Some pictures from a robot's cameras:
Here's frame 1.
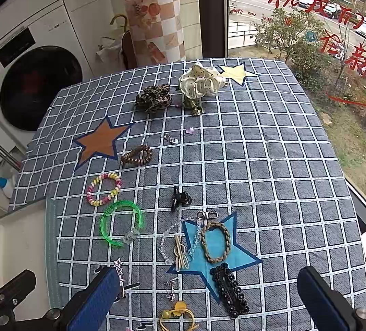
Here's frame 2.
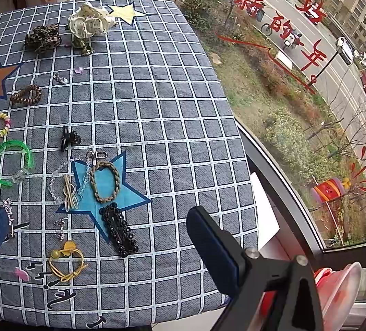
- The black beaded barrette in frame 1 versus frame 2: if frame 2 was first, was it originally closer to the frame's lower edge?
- No.
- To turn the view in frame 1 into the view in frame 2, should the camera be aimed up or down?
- Down.
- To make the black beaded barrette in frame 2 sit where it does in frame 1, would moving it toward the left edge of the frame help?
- No.
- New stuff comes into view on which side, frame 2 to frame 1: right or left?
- Left.
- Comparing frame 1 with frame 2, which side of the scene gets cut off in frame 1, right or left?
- Right.
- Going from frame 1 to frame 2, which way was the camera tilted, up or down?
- Down.
